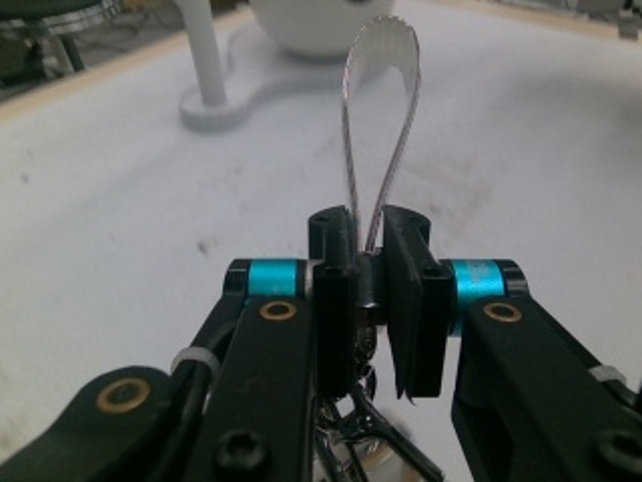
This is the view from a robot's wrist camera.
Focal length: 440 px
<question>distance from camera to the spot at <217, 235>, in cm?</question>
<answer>Approximately 26.2 cm.</answer>
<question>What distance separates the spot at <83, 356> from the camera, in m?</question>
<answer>About 0.204 m.</answer>
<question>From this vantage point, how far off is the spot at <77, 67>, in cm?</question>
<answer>It's roughly 111.1 cm from the lens.</answer>
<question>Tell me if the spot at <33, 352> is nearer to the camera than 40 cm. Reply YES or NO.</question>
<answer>YES.</answer>
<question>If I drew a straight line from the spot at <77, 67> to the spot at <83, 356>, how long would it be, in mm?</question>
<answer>It's about 1156 mm.</answer>
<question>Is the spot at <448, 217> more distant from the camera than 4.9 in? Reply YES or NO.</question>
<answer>YES.</answer>
